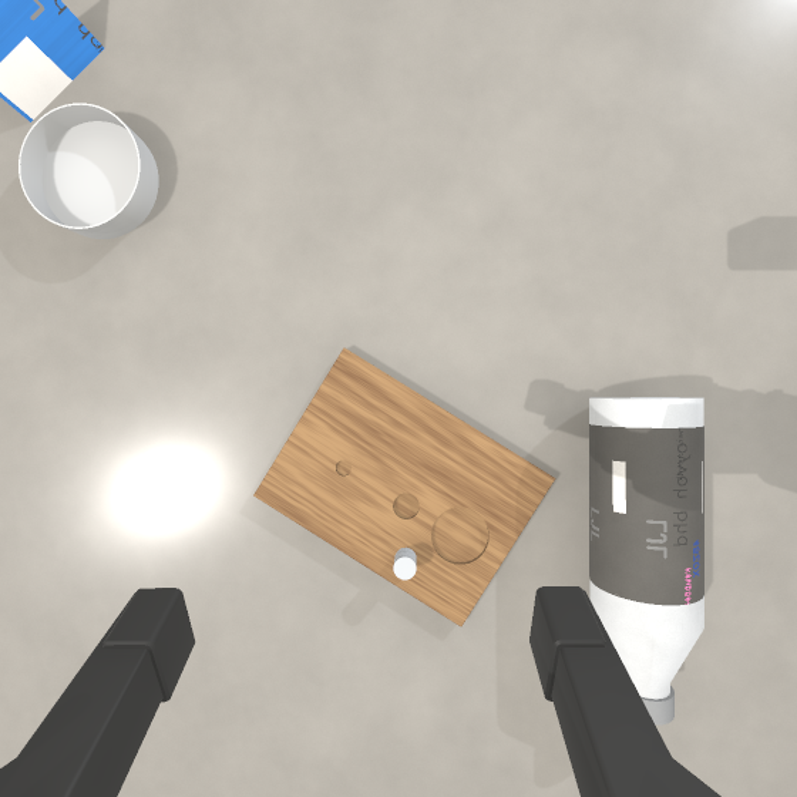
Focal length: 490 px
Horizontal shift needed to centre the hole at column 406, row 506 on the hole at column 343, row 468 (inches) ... 1.8
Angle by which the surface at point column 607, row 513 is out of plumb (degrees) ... 26
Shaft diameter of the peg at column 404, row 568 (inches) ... 0.5
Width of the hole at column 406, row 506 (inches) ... 0.7
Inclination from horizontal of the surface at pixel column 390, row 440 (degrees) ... 0
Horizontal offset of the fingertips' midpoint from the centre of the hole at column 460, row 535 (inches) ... 2.2
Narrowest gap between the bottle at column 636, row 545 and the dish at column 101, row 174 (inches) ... 11.7
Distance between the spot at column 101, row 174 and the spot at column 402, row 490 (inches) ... 11.0
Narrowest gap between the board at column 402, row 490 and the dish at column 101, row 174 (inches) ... 6.1
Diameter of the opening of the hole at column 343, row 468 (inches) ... 0.4
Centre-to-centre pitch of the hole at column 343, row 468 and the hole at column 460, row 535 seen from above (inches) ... 3.3
